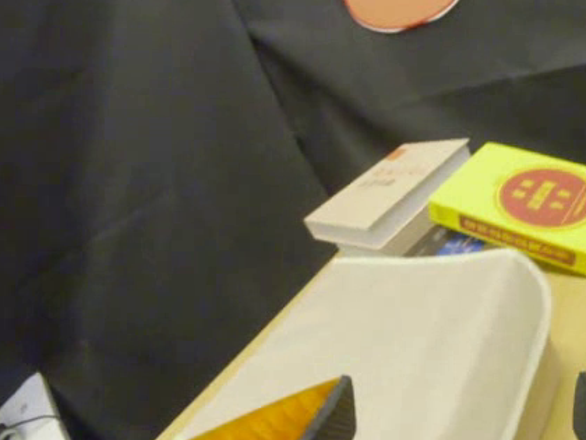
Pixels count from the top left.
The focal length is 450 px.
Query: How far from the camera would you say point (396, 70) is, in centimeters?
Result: 84.4
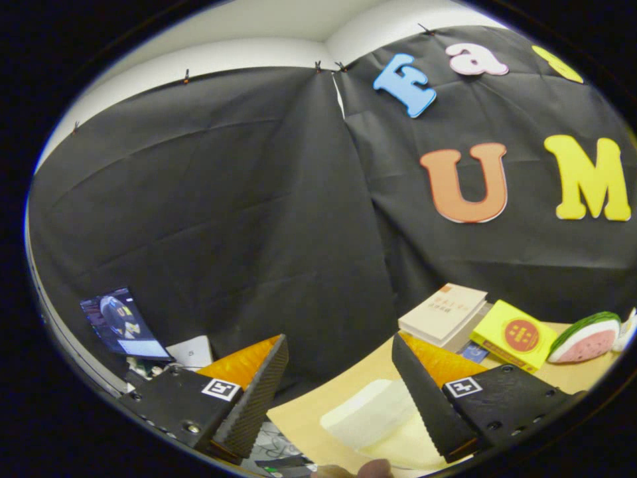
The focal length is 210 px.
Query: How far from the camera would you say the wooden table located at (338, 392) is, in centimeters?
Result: 42.7
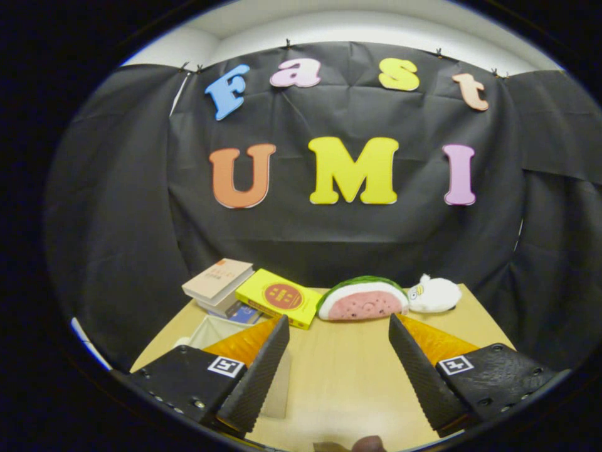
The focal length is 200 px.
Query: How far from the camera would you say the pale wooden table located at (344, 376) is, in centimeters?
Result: 33.9
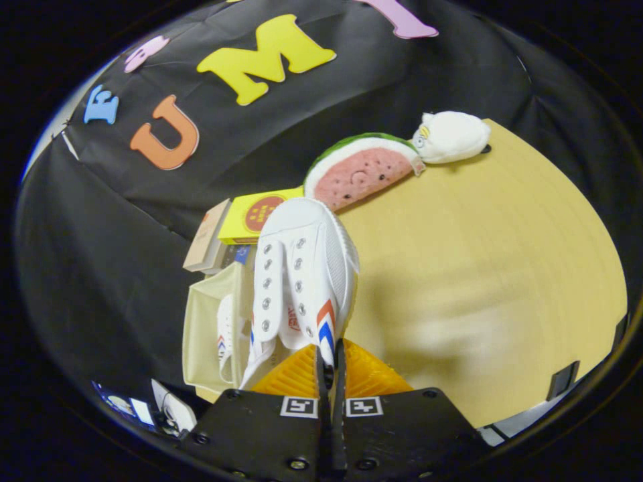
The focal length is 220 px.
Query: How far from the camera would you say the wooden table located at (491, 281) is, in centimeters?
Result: 24.7
